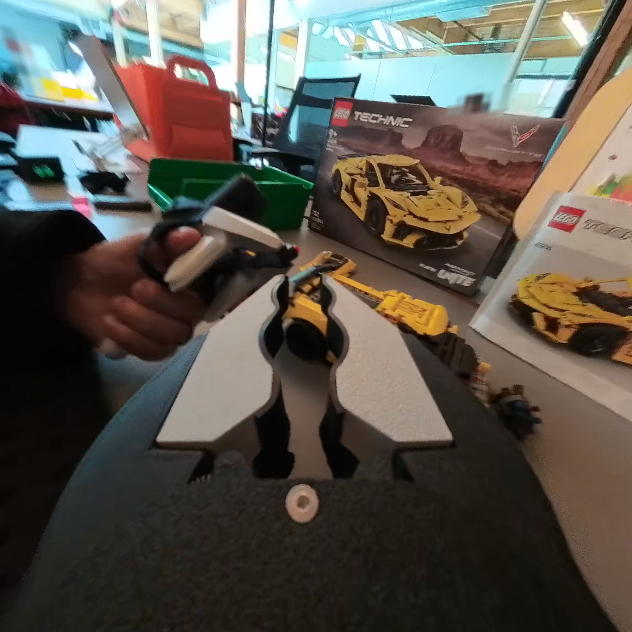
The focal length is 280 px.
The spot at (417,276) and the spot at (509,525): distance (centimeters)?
Estimated: 52.7 cm.
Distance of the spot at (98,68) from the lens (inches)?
It's 29.9 in away.
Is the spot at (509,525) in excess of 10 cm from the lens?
No.
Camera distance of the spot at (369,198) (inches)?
About 21.9 in.
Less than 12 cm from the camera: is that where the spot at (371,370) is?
Yes.
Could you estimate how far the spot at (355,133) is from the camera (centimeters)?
Roughly 53.6 cm.
